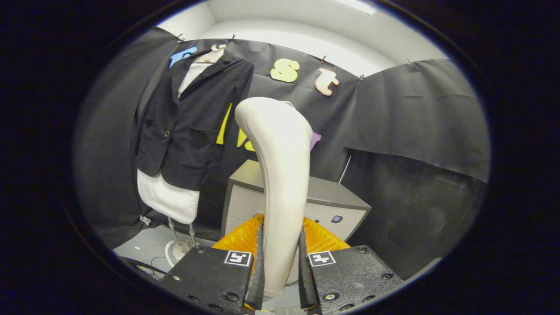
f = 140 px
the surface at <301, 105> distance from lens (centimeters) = 91.0
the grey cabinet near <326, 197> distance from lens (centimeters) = 45.5
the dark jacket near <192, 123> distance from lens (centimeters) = 39.1
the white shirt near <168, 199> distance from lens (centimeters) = 36.7
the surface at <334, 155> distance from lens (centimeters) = 103.2
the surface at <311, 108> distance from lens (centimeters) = 93.7
